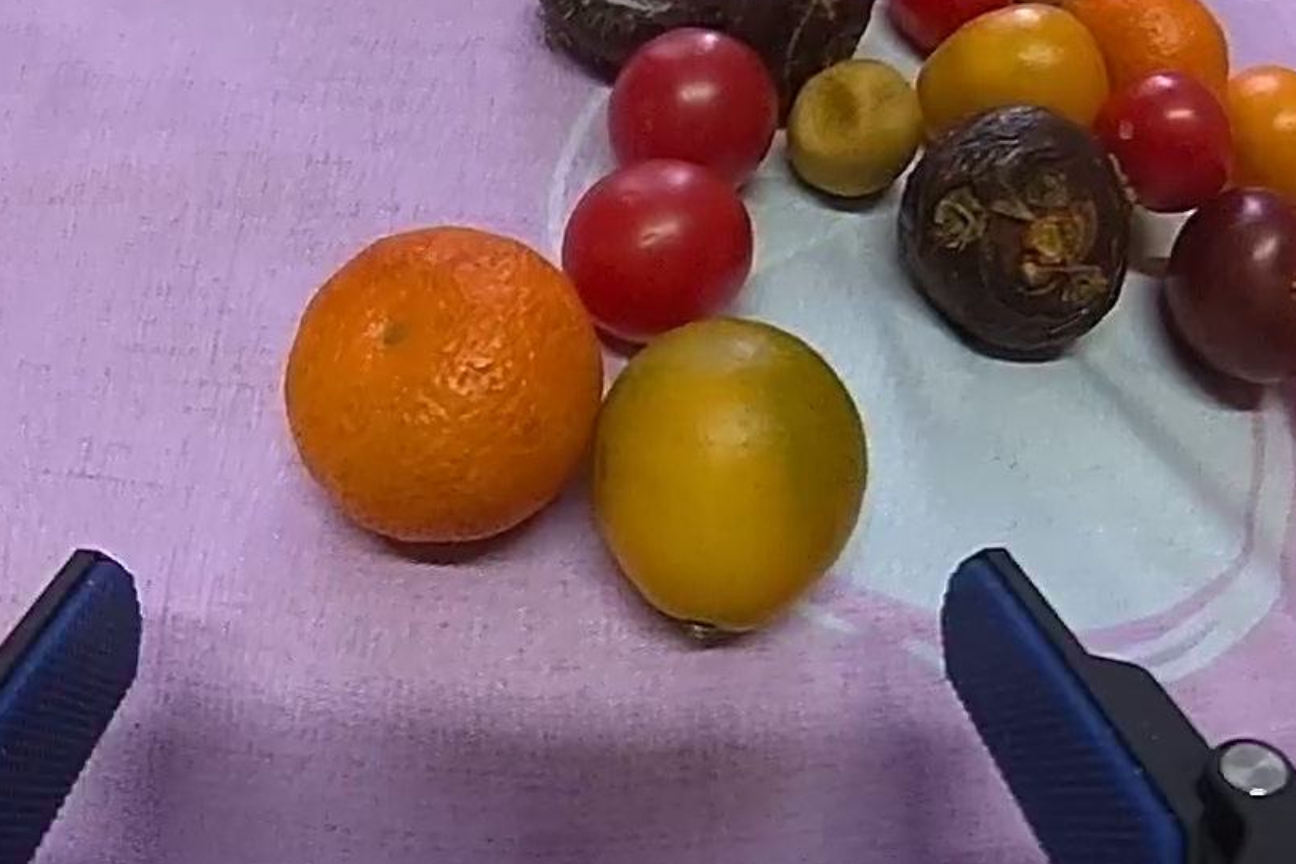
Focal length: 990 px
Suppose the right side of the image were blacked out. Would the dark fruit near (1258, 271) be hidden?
Yes.
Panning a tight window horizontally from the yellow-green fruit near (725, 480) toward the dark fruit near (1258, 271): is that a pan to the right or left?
Right.
